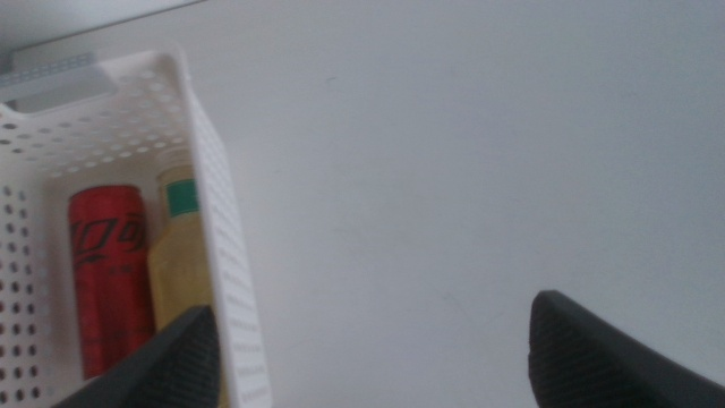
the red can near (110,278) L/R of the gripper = left
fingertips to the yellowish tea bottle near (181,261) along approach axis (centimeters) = 22.5
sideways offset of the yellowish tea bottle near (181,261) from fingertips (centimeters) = 13.1 left
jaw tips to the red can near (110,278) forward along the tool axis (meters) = 0.221
